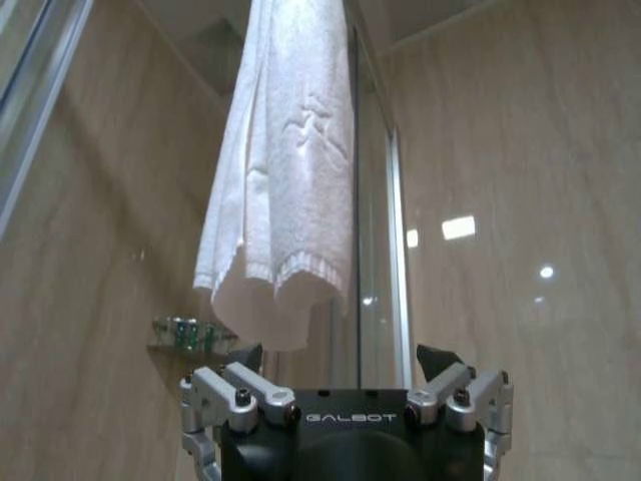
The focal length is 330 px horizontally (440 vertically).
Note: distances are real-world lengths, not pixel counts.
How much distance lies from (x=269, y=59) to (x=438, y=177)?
0.74m

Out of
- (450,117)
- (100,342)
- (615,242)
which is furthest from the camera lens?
(450,117)

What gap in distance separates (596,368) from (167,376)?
1.25 metres

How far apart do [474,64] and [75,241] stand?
1353mm

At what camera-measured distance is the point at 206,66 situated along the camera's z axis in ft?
3.54

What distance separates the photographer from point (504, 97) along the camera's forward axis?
1.07m

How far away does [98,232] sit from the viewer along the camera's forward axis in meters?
1.00

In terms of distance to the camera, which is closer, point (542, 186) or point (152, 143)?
point (542, 186)

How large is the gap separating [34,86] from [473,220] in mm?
1037

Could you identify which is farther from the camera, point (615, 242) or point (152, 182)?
point (152, 182)

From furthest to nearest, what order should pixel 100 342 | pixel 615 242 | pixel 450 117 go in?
pixel 450 117
pixel 100 342
pixel 615 242

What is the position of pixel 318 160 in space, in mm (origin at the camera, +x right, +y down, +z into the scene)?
(-7, -76, 392)

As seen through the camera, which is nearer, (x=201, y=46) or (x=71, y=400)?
(x=71, y=400)

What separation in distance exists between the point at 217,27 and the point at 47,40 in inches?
20.17

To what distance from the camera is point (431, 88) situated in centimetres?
120.0

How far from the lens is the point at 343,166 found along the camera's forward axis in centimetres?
42.1

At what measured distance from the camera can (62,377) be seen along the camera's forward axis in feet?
2.83

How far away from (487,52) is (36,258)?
1.46m

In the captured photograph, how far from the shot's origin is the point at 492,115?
1065mm

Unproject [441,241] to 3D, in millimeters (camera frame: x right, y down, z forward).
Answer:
(357, -10, 1005)

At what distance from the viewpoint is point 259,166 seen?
18.56 inches

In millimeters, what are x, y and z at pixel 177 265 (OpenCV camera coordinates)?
(-562, 57, 1246)

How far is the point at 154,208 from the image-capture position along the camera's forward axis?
1195mm
